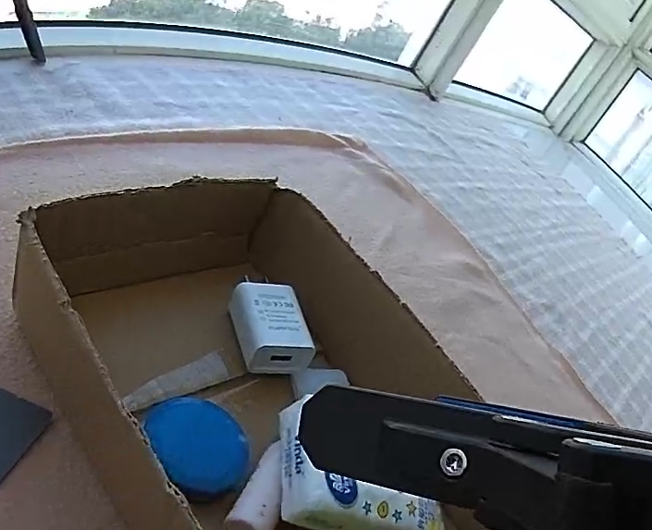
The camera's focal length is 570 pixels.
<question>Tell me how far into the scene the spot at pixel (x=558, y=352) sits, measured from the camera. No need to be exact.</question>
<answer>About 52 centimeters.</answer>
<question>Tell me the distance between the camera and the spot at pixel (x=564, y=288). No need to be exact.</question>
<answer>About 66 centimeters.</answer>
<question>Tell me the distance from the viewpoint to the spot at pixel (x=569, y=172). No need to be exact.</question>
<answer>About 123 centimeters.</answer>
